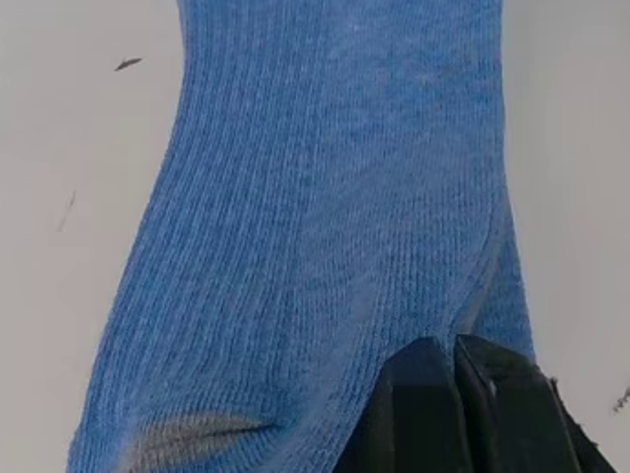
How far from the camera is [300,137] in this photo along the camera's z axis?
0.497 ft

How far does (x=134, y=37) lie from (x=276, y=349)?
5.05 inches

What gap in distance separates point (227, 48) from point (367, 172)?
0.173 feet

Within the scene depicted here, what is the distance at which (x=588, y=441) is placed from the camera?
0.07 m

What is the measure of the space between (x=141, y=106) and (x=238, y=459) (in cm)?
11.8

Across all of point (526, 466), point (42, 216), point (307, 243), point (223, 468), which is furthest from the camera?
point (42, 216)

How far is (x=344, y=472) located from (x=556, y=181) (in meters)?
0.10

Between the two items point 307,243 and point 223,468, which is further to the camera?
point 307,243

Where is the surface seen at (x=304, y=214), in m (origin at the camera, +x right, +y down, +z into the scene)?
(-0.002, -0.004, 0.139)

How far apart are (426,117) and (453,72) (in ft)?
0.04

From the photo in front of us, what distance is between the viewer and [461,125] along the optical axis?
0.14m

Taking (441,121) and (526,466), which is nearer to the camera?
(526,466)

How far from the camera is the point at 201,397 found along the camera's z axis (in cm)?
11.5

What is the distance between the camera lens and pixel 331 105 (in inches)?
6.11

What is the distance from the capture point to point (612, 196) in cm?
14.5

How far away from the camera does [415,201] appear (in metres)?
0.13

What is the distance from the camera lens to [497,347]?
0.08 m

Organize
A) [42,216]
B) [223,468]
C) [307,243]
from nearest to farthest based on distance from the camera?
[223,468] < [307,243] < [42,216]

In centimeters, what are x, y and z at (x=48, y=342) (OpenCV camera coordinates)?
(-5.7, 2.3, 15.9)

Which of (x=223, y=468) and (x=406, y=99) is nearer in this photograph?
(x=223, y=468)

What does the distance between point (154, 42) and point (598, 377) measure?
0.15 meters

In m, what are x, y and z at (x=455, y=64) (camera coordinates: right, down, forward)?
(0.029, -0.036, 0.151)

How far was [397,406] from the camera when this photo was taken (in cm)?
7.2
